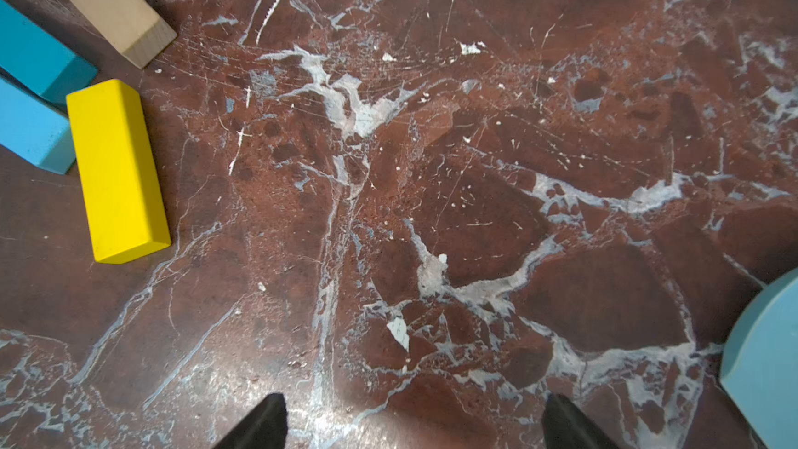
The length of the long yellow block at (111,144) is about 94 mm.
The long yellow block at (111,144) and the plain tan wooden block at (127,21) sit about 69 mm from each other.
